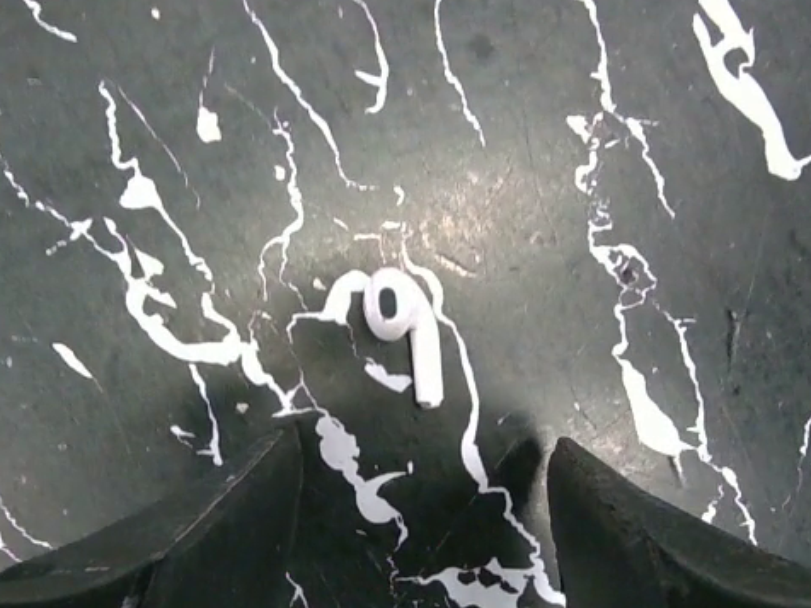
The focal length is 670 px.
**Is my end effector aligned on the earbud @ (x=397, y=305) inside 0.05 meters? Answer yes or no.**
Yes

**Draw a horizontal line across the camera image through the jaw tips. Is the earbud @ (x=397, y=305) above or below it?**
Above

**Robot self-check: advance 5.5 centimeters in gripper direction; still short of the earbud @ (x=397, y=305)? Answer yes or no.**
No

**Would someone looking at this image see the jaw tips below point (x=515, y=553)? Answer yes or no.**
No

